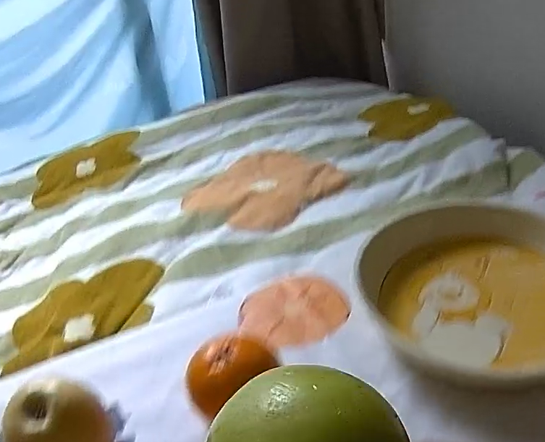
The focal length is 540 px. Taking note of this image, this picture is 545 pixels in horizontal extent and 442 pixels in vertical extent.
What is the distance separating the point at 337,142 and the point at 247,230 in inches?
13.45

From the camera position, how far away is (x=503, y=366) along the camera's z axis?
0.32 meters

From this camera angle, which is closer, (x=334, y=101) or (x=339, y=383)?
(x=339, y=383)

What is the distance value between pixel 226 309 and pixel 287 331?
59mm

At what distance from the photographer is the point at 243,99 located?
1.33 m

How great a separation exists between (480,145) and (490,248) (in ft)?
1.87

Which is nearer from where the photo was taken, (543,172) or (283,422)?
(283,422)

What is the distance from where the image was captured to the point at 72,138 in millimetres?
1553

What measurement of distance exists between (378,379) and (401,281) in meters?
0.09

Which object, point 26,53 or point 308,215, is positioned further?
point 26,53

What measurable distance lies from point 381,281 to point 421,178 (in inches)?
21.82

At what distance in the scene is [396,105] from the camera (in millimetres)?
1196

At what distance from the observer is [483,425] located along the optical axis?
28.5 cm

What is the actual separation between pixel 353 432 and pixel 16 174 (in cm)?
129.4

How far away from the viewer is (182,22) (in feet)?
5.13

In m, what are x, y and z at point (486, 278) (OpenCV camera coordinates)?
(0.164, 0.040, 0.393)

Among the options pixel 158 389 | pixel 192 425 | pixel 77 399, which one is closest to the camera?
pixel 77 399

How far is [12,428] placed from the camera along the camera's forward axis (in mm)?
271

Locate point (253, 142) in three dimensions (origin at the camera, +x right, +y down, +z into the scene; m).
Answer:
(-0.040, -0.167, 1.133)

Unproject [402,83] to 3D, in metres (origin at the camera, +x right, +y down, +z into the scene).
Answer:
(0.374, -0.420, 1.544)

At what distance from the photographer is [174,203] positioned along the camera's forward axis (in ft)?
3.18

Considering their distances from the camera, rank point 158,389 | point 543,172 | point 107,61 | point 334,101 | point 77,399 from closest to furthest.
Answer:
point 77,399
point 158,389
point 543,172
point 334,101
point 107,61

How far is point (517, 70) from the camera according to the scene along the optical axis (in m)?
1.10
